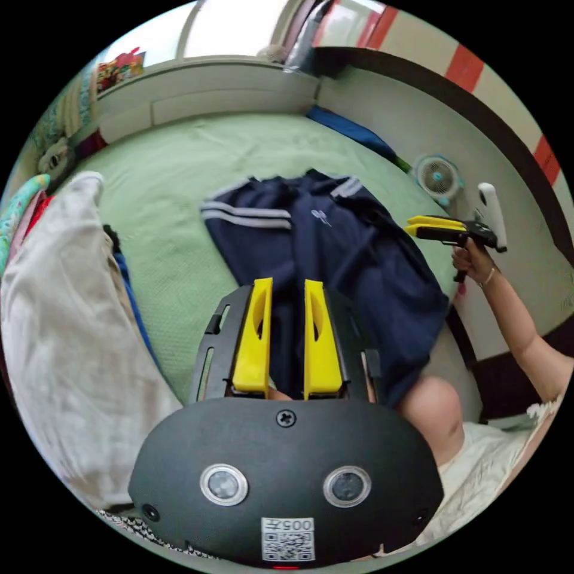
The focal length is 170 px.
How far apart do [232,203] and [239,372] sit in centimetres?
29.7

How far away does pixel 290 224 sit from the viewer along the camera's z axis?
293 mm

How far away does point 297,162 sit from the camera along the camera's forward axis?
1.385 feet

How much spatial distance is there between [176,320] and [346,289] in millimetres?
256

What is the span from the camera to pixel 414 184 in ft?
2.123

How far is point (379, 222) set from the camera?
1.052 ft

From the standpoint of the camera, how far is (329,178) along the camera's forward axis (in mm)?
381

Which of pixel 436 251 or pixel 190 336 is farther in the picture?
pixel 436 251

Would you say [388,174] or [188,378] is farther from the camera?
[388,174]

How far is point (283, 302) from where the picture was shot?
0.743 ft

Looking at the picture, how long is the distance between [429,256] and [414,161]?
866 mm

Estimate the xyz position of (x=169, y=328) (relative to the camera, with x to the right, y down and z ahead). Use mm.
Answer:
(-159, 49, 183)

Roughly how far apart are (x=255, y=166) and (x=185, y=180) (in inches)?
7.24

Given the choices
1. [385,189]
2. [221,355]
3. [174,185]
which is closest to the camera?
[221,355]

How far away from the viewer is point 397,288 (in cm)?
28.0

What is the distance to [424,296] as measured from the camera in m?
0.286

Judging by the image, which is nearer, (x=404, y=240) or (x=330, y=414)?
(x=330, y=414)

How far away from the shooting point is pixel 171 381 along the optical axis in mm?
161

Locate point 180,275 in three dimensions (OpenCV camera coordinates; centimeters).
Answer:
(-16.2, -2.2, 21.5)

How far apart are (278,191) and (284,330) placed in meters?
0.271

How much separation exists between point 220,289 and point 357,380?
209 mm

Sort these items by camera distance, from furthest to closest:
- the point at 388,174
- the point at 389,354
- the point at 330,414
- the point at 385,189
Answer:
the point at 388,174 > the point at 385,189 > the point at 389,354 > the point at 330,414

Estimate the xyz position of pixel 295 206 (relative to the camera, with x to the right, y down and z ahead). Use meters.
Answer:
(0.009, -0.172, 0.317)
